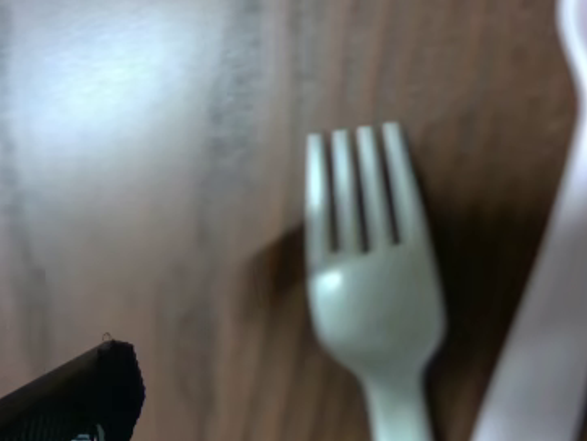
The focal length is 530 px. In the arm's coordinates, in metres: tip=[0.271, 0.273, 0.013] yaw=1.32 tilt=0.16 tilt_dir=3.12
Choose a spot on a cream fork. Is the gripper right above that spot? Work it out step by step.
Cream fork: pixel (373, 282)
Where the gripper would land: (359, 316)
Error right in the picture ~ 0.002 m
Error up in the picture ~ 0.007 m
Picture right, in the arm's axes = (cos(yaw), sin(yaw)) = (cos(1.32), sin(1.32)) = (0.248, 0.969)
Picture up, in the arm's axes = (-sin(yaw), cos(yaw)) = (-0.969, 0.248)
Move = error right * picture right + error up * picture up = 0.002 * (0.248, 0.969) + 0.007 * (-0.969, 0.248) = (-0.006, 0.004) m
Target = tip + move = (0.271, 0.273) + (-0.006, 0.004) = (0.265, 0.277) m
Length of the move = sqrt((-0.006)**2 + 0.004**2) = 0.007 m
Lined up (within 0.02 m)? 0.007 < 0.02, so yes
